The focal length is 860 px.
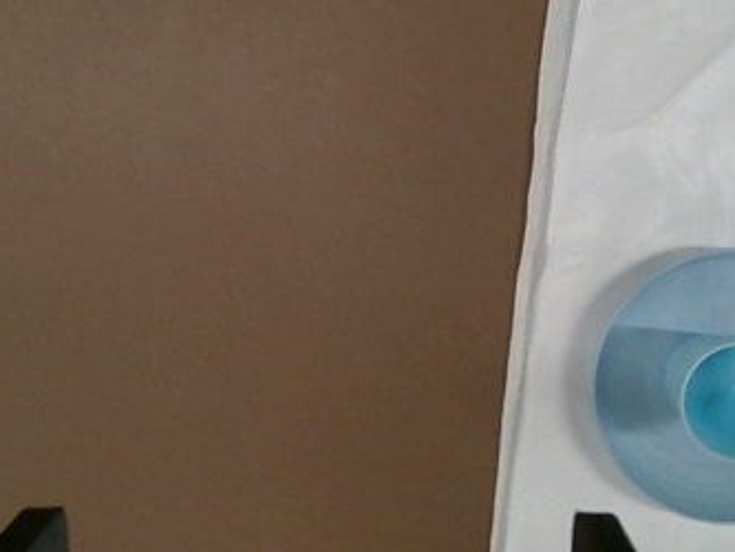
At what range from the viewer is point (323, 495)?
25.61 inches

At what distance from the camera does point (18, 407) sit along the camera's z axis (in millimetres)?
656

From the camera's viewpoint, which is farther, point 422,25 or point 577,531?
point 422,25

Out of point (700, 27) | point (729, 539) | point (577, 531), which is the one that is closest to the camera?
point (577, 531)

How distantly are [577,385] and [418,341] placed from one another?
0.121 m

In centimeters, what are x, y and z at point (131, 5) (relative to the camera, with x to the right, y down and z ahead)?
(-17.3, -19.9, 61.9)

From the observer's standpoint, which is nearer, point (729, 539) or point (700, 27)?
point (700, 27)

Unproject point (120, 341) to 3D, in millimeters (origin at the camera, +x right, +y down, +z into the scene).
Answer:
(-186, 48, 647)

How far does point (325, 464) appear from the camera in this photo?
648 millimetres

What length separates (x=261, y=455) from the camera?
650 millimetres

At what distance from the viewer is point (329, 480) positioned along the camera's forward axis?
0.649 m

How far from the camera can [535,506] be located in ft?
2.106

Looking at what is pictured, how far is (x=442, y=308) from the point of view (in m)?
0.630

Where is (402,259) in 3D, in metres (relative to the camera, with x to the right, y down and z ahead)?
(0.026, -0.013, 0.628)

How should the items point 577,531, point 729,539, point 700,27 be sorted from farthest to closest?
point 729,539 > point 700,27 > point 577,531

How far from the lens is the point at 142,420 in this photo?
652 millimetres

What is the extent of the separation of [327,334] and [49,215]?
22.7 centimetres

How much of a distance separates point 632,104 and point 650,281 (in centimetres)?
12.8

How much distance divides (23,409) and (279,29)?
1.135ft

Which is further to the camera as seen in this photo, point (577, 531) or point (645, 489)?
point (645, 489)

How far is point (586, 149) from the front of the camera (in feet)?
2.007

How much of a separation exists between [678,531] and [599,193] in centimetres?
25.8

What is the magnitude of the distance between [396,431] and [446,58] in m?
0.276
